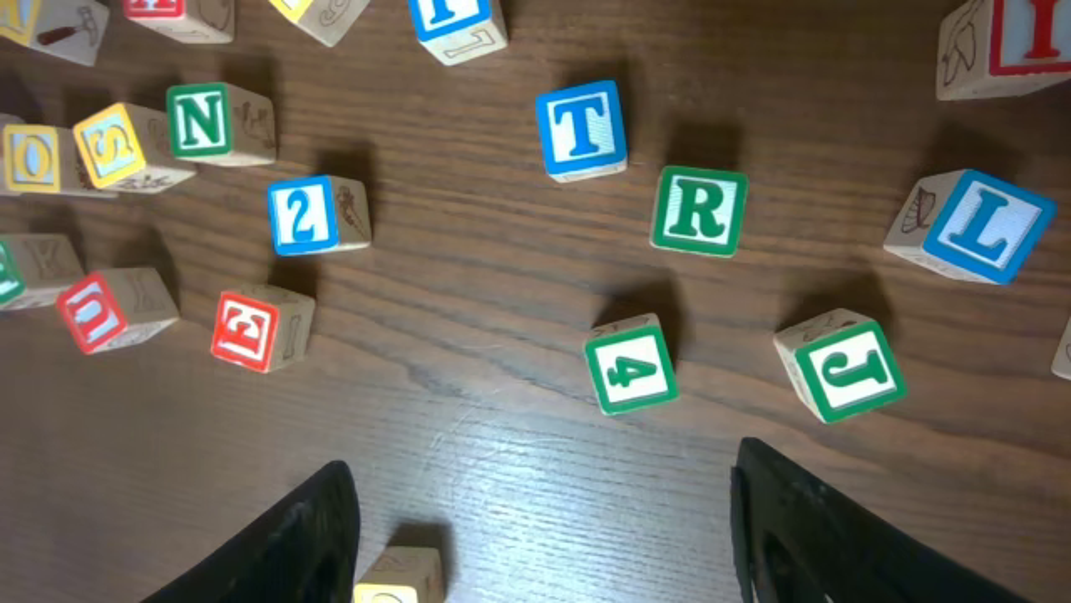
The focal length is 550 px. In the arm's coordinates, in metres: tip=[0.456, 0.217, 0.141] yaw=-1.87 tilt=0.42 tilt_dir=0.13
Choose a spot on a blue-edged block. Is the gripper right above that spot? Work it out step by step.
Blue-edged block: pixel (318, 206)
Going straight down, the gripper lands at: (586, 374)
Error right in the picture ~ -0.109 m
Error up in the picture ~ 0.066 m
Picture right, in the arm's axes = (cos(yaw), sin(yaw)) = (cos(-1.87), sin(-1.87)) = (-0.295, -0.956)
Picture up, in the arm's axes = (-sin(yaw), cos(yaw)) = (0.956, -0.295)
Move = error right * picture right + error up * picture up = -0.109 * (-0.295, -0.956) + 0.066 * (0.956, -0.295) = (0.095, 0.085) m
Goal = tip + move = (0.456, 0.217) + (0.095, 0.085) = (0.551, 0.302) m
Distance to move = sqrt(0.095**2 + 0.085**2) = 0.127 m
Lined up (within 0.02 m)? 0.127 >= 0.02, so no
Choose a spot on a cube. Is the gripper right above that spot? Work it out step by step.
Cube: pixel (973, 220)
Going straight down, the gripper lands at: (586, 374)
Error right in the picture ~ 0.128 m
Error up in the picture ~ 0.056 m
Picture right, in the arm's axes = (cos(yaw), sin(yaw)) = (cos(-1.87), sin(-1.87)) = (-0.295, -0.956)
Picture up, in the arm's axes = (-sin(yaw), cos(yaw)) = (0.956, -0.295)
Move = error right * picture right + error up * picture up = 0.128 * (-0.295, -0.956) + 0.056 * (0.956, -0.295) = (0.016, -0.139) m
Goal = tip + move = (0.456, 0.217) + (0.016, -0.139) = (0.472, 0.078) m
Distance to move = sqrt(0.016**2 + (-0.139)**2) = 0.140 m
Lined up (within 0.02 m)? 0.140 >= 0.02, so no
